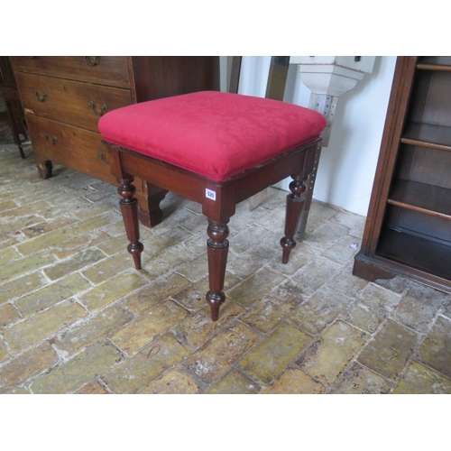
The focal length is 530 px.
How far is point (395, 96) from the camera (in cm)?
150.7
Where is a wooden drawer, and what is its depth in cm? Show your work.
Pixel: (78, 69)
Edge pixels: (11, 61), (128, 73)
Span in the image = sqrt((128 - 11)^2 + (73 - 61)^2) = 118 px
True span ≈ 42.0 cm
Distance = focal length * true span / span in the image = 530 * 42.0 / 118 = 188.6 cm
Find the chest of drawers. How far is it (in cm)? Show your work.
Pixel: (93, 96)
Edge pixels: (28, 123), (217, 79)
Span in the image = sqrt((217 - 28)^2 + (123 - 79)^2) = 194 px
True span ≈ 73.9 cm
Distance = focal length * true span / span in the image = 530 * 73.9 / 194 = 201.9 cm
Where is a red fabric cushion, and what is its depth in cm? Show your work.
Pixel: (212, 131)
Edge pixels: (100, 131), (324, 127)
Span in the image = sqrt((324 - 100)^2 + (131 - 127)^2) = 224 px
True span ≈ 60.0 cm
Distance = focal length * true span / span in the image = 530 * 60.0 / 224 = 142.0 cm
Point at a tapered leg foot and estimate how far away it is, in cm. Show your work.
Pixel: (216, 264)
Edge pixels: (215, 320), (217, 222)
Span in the image = sqrt((217 - 215)^2 + (320 - 222)^2) = 98 px
True span ≈ 27.1 cm
Distance = focal length * true span / span in the image = 530 * 27.1 / 98 = 146.6 cm
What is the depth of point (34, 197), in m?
2.29
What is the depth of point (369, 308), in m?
1.64
